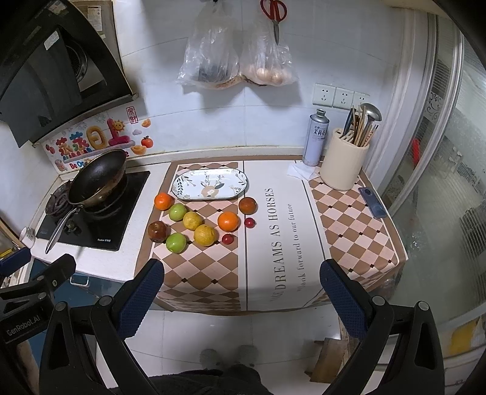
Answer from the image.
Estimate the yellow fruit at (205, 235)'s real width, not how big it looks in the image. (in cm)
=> That'd be about 6.5 cm.
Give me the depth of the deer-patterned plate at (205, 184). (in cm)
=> Around 69.8 cm.
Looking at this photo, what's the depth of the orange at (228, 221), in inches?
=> Close to 21.5 in.
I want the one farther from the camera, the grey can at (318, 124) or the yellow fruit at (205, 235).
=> That's the grey can.
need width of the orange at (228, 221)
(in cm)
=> It measures about 6.4 cm.
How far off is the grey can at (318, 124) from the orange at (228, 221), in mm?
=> Roughly 485 mm in a straight line.
